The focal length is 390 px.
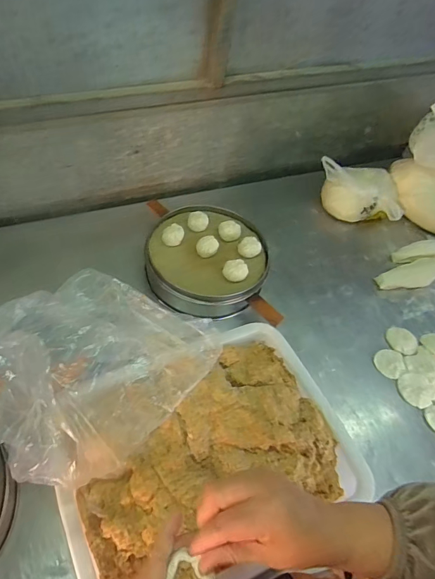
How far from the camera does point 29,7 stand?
1.988 feet

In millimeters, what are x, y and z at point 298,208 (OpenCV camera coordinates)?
(193, -196, 988)

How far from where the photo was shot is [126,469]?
452 mm

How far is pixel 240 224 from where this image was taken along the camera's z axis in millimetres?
796

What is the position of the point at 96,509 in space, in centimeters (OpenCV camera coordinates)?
(-14.2, 25.8, 42.5)

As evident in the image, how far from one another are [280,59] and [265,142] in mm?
184

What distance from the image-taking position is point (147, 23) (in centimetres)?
70.5

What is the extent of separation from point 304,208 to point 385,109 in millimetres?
414

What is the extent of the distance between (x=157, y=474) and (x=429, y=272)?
73.3cm

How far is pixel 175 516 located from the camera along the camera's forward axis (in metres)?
0.430

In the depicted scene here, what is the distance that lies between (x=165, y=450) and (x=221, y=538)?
19.1 cm

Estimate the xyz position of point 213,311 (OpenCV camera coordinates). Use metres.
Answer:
(-0.012, 0.048, 0.792)

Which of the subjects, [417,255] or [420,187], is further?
[420,187]

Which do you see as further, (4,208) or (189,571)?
(4,208)

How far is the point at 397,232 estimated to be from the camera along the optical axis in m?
0.958

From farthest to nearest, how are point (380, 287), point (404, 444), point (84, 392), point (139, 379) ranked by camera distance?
point (380, 287)
point (404, 444)
point (139, 379)
point (84, 392)

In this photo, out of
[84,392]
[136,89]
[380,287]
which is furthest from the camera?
[380,287]

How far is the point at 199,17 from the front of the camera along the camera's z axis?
2.415ft

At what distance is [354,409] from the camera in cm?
67.6

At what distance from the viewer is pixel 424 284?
874 millimetres

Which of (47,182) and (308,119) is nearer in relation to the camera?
(47,182)

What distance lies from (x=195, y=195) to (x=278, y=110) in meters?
0.270

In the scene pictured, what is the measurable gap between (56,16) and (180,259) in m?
0.458
